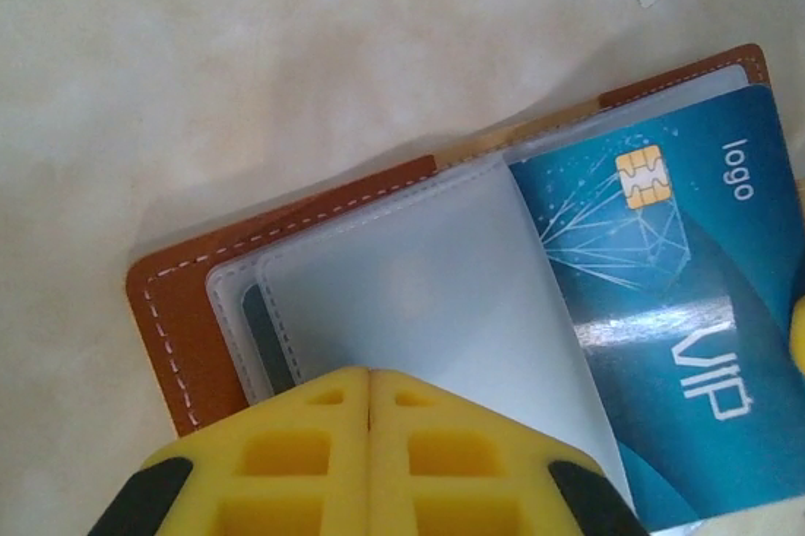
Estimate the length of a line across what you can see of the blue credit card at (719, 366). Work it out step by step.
Actual size: about 8.0 cm
Opposite edges: (639, 124), (764, 502)
Size in pixels = sqrt((764 - 639)^2 + (502 - 124)^2) = 398 px
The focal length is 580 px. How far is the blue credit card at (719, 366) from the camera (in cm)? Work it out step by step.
Depth = focal length * actual size / size in pixels = 580 * 8.0 / 398 = 11.7 cm
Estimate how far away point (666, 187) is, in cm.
11.0
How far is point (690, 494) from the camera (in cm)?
11.3
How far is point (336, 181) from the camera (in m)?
0.104
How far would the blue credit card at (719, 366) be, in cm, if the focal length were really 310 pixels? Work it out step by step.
Depth = focal length * actual size / size in pixels = 310 * 8.0 / 398 = 6.2 cm
